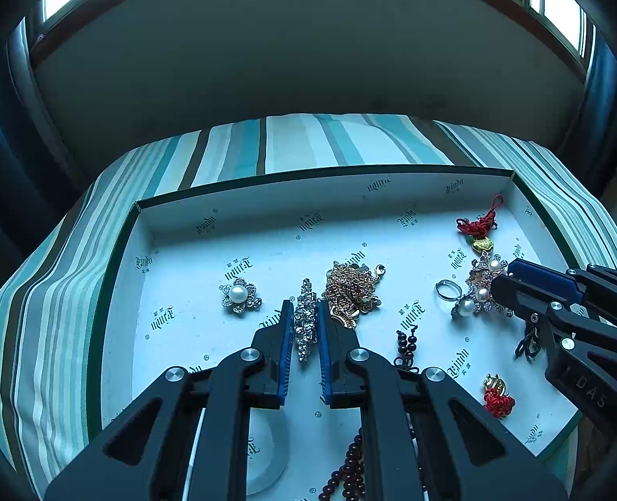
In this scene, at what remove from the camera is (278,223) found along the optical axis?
0.556 feet

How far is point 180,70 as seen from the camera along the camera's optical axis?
0.367 meters

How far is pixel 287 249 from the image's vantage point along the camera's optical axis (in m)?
0.157

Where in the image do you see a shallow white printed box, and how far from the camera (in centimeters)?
[266,199], 16.0 centimeters

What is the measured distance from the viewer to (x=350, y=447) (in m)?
0.078

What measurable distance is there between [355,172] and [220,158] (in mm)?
174

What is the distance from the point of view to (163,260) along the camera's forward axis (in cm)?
15.3

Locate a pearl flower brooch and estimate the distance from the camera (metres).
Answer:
[239, 297], 0.131 metres

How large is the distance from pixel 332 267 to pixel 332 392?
9.0cm

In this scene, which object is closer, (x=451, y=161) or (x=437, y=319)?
(x=437, y=319)

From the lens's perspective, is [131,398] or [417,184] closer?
[131,398]

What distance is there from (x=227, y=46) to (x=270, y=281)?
0.512 metres

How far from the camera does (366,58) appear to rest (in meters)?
0.414

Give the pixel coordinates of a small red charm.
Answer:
[497, 396]

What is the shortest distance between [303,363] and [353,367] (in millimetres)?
48

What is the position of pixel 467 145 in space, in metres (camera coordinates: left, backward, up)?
(-0.243, -0.288, 0.160)

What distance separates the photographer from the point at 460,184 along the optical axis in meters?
0.170

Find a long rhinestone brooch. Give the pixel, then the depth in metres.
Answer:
(305, 329), 0.120 metres

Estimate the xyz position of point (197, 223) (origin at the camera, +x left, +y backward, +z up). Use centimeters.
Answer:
(8.1, -16.3, 2.0)

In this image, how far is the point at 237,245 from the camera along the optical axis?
0.525 ft

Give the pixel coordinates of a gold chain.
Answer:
[351,287]

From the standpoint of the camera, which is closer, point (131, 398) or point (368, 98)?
point (131, 398)
